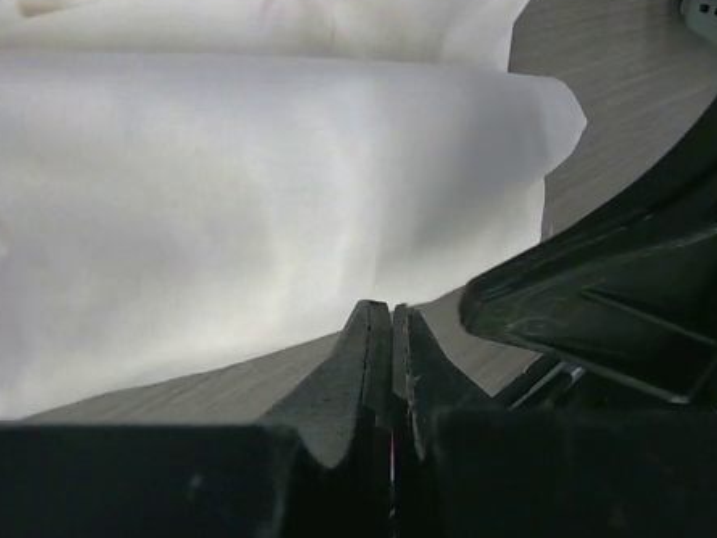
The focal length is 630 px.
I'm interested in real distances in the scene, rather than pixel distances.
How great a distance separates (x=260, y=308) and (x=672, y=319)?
0.129m

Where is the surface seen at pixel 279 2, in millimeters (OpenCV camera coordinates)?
(-27, -91, 213)

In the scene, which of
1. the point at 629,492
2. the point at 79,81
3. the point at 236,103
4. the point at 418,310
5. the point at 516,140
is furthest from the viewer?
the point at 418,310

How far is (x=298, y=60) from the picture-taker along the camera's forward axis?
19.4cm

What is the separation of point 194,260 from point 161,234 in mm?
12

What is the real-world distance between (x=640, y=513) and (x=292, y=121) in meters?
0.163

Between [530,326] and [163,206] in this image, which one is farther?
[530,326]

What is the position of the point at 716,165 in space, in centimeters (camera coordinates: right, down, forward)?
(11.1, -3.2, 18.7)

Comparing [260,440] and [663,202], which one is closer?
[260,440]

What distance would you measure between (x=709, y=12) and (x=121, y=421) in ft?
1.617

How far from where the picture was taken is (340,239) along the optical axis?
0.200m

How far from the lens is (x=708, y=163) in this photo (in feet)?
0.621

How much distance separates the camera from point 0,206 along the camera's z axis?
5.75 inches

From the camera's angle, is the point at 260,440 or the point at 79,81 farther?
the point at 79,81

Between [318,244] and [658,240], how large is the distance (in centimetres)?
10.2

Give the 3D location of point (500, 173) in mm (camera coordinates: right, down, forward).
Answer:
(59, -40, 260)

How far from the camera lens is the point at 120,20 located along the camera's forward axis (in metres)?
0.178

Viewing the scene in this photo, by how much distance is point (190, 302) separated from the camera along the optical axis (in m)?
0.177

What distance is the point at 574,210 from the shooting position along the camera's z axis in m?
0.440

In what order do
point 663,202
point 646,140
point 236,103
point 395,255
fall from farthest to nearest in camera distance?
point 646,140
point 395,255
point 663,202
point 236,103

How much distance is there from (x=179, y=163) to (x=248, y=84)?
0.097ft

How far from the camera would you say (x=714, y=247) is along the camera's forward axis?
18.9 cm

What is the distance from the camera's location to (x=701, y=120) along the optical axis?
0.657 ft
